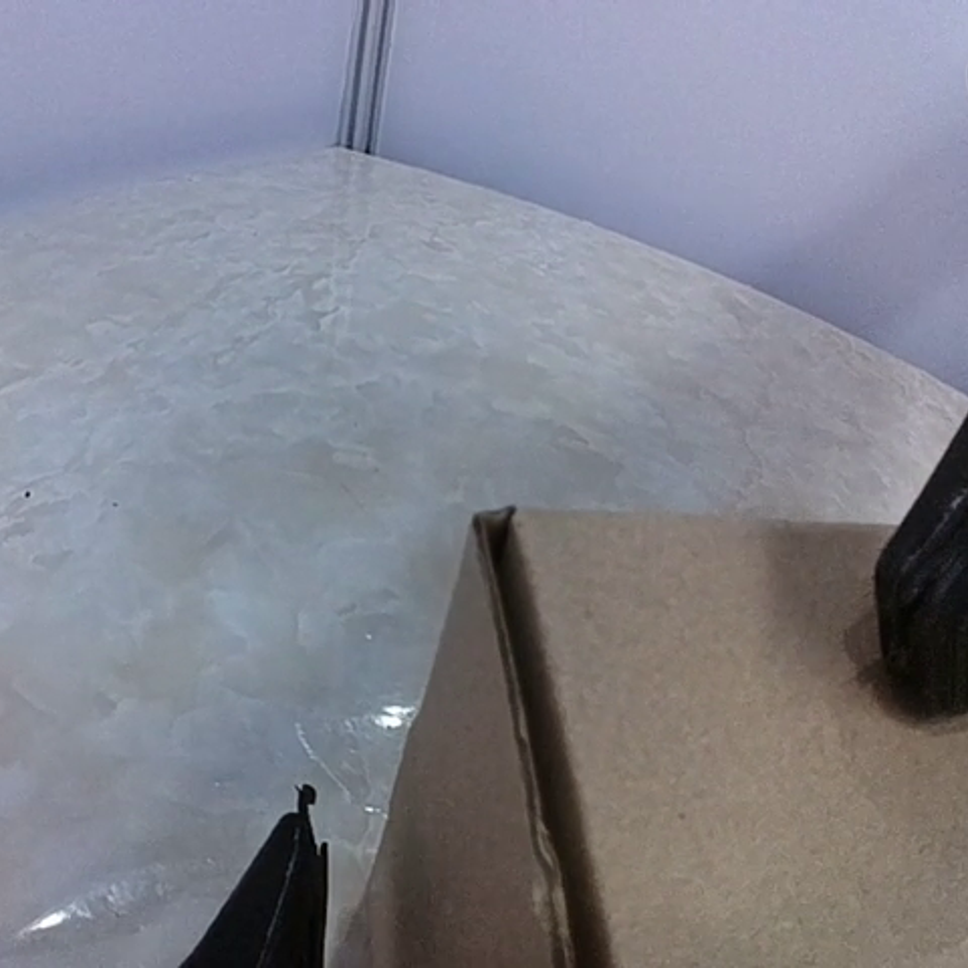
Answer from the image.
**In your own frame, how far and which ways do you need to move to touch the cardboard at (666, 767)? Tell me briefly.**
0.7 inches right, 1.9 inches up and 1.1 inches back to get there.

